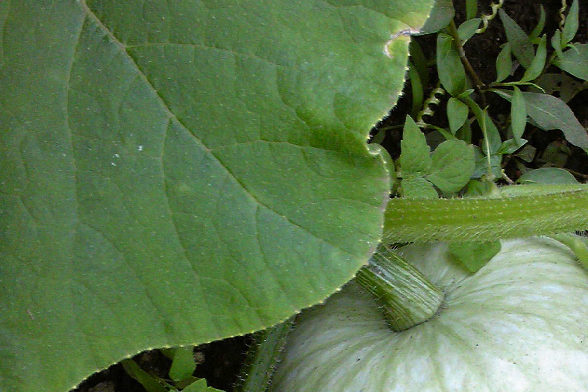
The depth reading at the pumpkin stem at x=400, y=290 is 0.733 metres.
